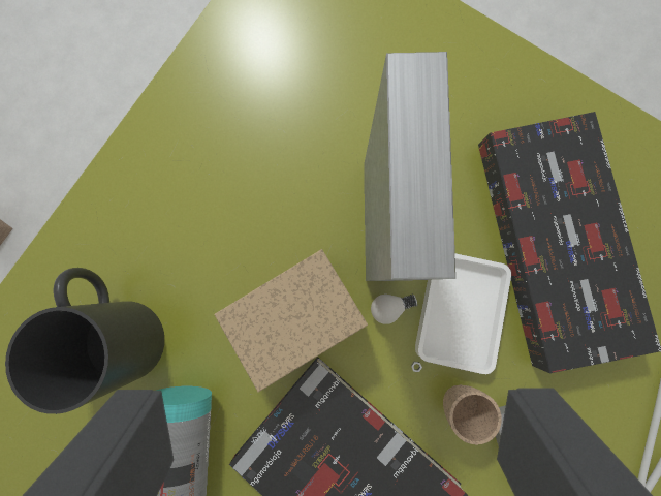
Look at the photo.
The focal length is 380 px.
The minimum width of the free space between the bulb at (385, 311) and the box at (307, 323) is 9 mm.
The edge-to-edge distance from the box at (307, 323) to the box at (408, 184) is 23 mm.
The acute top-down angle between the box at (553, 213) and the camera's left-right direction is 79 deg.
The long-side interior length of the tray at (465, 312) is 104 mm.
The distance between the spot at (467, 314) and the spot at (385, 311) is 92 mm.
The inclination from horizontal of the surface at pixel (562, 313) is 0 deg.
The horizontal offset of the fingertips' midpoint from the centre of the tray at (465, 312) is 128 mm.
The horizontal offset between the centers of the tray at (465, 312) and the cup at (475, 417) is 94 mm.
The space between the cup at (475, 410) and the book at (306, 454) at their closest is 39 mm.
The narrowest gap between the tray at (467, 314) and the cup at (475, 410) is 14 mm.
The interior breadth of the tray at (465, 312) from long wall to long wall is 70 mm.
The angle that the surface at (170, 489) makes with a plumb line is 70 deg.
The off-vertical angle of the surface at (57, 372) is 0 deg.
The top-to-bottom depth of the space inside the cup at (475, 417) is 40 mm.
